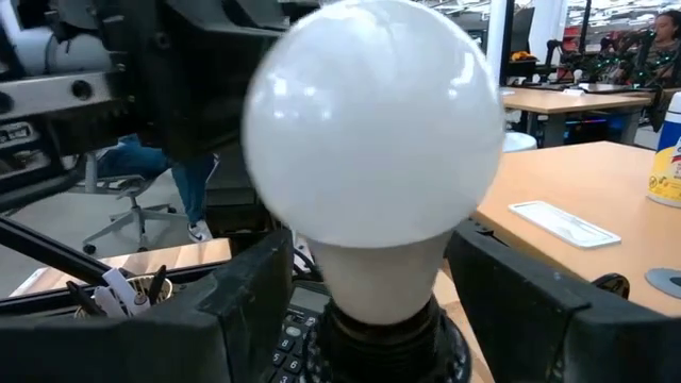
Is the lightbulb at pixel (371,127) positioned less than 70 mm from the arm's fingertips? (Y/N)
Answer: Y
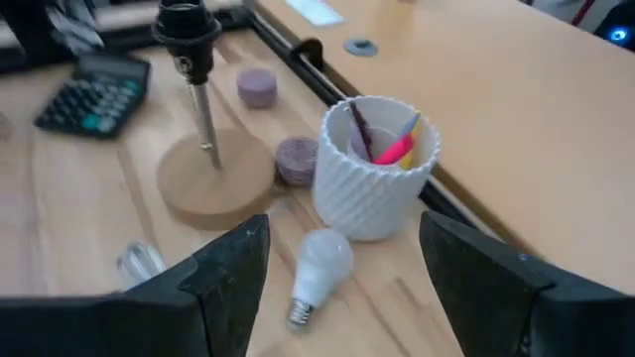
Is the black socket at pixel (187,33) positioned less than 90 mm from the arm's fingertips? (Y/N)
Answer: N
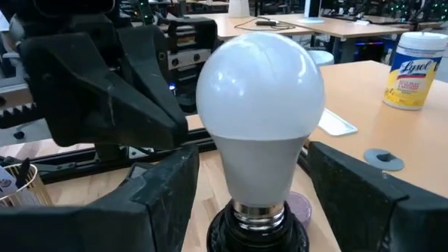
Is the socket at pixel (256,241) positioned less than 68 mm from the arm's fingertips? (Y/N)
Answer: Y
